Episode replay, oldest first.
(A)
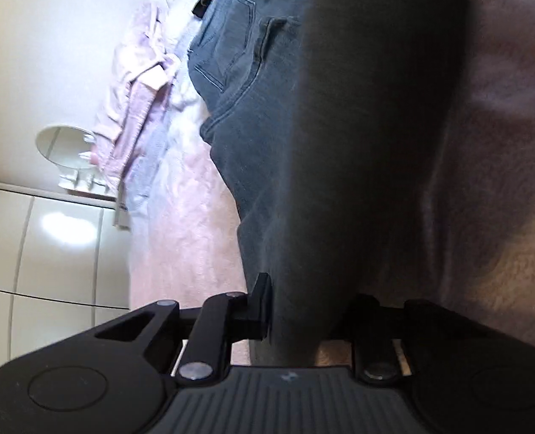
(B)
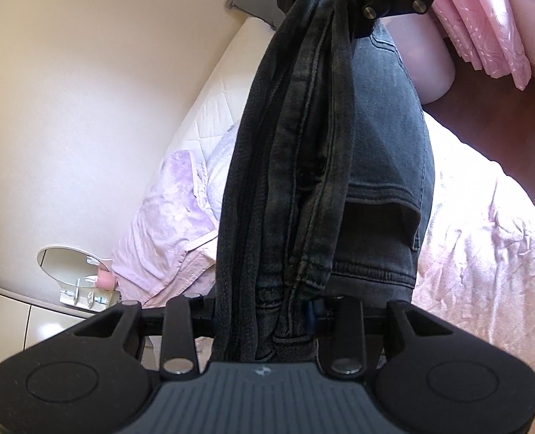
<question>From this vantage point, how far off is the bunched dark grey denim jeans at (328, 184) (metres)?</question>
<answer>0.11</answer>
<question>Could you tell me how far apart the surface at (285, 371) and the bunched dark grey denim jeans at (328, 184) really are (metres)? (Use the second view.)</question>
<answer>0.07</answer>
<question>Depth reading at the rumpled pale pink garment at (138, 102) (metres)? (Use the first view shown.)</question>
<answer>0.99</answer>
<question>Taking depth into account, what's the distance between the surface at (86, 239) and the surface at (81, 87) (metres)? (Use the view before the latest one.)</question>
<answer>1.19</answer>
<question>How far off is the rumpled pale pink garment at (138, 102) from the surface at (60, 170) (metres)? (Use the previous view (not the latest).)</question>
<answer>1.48</answer>
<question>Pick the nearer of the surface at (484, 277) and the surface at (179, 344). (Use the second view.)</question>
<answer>surface at (179, 344)</answer>
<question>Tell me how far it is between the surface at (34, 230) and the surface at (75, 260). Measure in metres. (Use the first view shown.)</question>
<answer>0.44</answer>
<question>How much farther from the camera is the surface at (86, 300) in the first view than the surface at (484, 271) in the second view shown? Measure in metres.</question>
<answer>1.63</answer>
